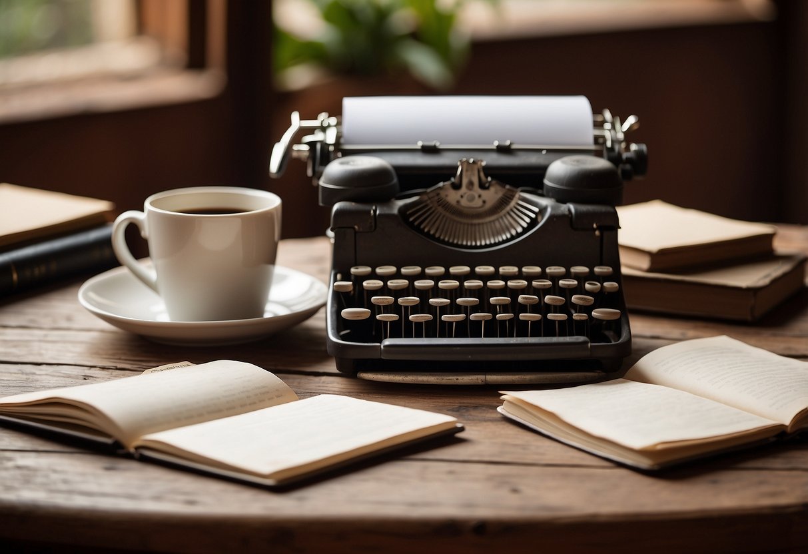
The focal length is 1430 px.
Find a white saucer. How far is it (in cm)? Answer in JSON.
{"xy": [158, 329], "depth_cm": 103.4}
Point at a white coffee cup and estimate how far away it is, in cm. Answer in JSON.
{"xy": [206, 250], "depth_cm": 104.4}
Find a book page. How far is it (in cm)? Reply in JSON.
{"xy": [297, 435], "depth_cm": 87.2}
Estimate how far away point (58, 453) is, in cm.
87.5
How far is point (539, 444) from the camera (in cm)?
89.6
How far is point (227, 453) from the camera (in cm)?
84.6
